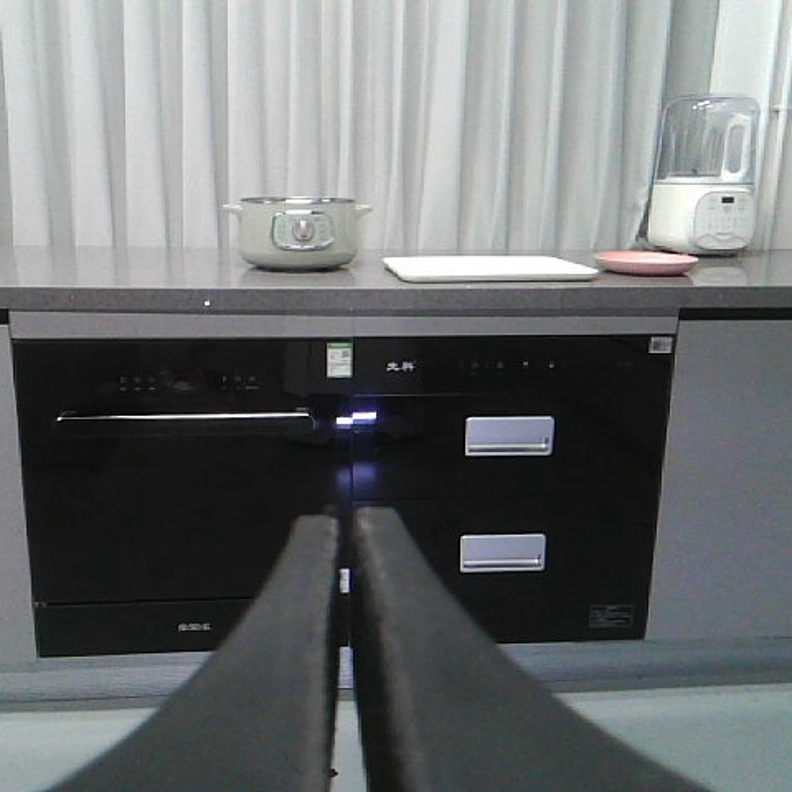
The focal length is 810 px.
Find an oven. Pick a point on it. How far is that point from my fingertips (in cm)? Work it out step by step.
Where the fingertips would meet: pixel (338, 566), depth: about 12.0 cm
Oven: pixel (179, 479), depth: about 146.0 cm
Ahead = object depth - fingertip depth = 146.0 - 12.0 = 134.0 cm
Right of the fingertips: about -28.2 cm
Down from the fingertips: about 17.8 cm
Distance = sqrt(ahead^2 + right^2 + down^2) = sqrt(134.0^2 + (-28.2)^2 + 17.8^2) = 138.1 cm
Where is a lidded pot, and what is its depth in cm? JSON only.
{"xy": [296, 231], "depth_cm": 152.4}
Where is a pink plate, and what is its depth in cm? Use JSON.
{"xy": [647, 263], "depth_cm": 154.7}
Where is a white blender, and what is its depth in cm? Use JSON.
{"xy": [703, 174], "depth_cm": 188.7}
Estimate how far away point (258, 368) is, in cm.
142.6
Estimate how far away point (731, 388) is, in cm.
148.9
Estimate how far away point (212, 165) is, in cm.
194.9
